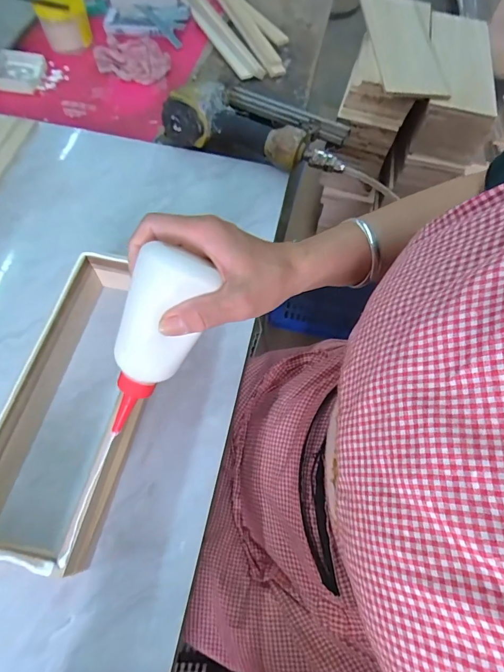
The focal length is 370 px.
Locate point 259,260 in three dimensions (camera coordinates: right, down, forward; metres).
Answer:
(0.005, -0.055, 0.276)

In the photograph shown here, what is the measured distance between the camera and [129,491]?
33.9 cm

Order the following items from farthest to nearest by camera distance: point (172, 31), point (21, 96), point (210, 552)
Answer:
point (172, 31)
point (21, 96)
point (210, 552)

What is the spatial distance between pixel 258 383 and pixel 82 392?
0.20 m

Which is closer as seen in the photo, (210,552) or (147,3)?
(210,552)

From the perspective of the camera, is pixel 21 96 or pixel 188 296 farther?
pixel 21 96

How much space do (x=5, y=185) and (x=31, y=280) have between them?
16.4 cm

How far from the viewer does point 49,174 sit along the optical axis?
1.681 feet

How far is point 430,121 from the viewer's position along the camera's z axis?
585mm

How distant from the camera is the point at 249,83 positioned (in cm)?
63.9

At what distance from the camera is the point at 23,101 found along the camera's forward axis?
2.048 ft

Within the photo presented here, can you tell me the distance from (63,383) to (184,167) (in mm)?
333

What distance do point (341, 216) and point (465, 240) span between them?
63.3cm

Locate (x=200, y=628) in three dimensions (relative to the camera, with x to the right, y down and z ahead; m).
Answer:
(-0.054, 0.308, 0.381)

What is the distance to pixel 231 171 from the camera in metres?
0.54

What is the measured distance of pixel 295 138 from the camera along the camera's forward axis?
1.634 ft

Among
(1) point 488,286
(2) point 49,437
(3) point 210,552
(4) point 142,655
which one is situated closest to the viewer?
(1) point 488,286

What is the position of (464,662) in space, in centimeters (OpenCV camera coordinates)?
(7.4, 11.3, 12.5)

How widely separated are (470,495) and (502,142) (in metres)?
1.05

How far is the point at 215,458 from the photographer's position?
0.36m

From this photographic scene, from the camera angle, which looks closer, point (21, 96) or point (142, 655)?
point (142, 655)

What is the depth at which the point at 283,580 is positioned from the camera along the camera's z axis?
362 mm

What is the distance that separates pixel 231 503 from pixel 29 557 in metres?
0.24
